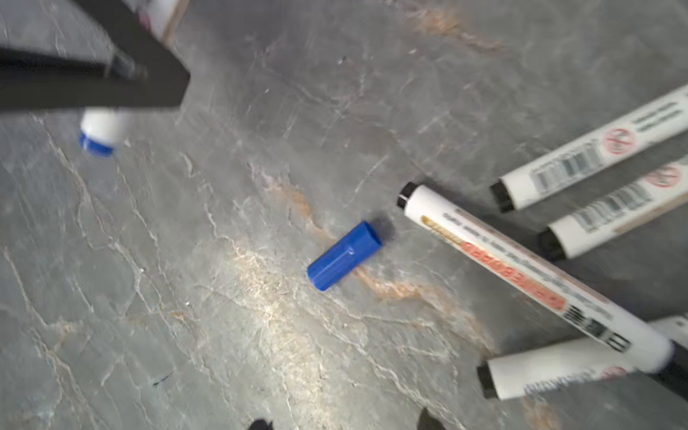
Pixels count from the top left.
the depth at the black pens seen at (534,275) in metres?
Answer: 0.141
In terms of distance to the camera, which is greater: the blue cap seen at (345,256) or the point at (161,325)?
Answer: point at (161,325)
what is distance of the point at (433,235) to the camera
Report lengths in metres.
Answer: 0.172
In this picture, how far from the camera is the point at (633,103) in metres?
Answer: 0.151
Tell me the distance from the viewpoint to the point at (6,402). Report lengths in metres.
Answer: 0.244
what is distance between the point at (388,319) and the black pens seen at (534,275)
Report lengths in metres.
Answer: 0.064
